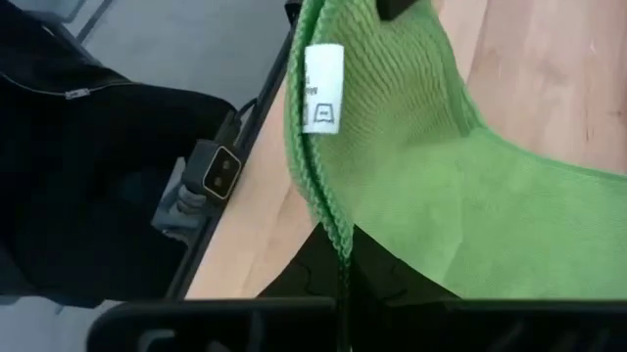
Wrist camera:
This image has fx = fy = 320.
What's the 3D distance the white care label located at 323,54 to the green cloth located at 502,219? Roughly is fine.
24 cm
the white care label located at 323,54, width
Roughly is fine.
1 cm
Which one is less deep in the scene, the green cloth located at 502,219 or the white care label located at 323,54?
the white care label
